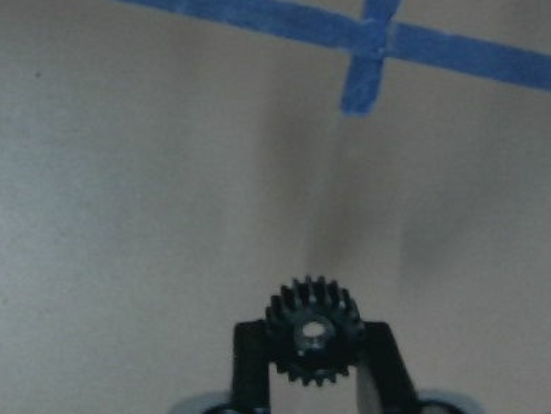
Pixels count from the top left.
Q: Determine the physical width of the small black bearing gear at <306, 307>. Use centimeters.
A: 2.1 cm
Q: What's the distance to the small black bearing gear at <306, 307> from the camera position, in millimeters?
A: 147 mm
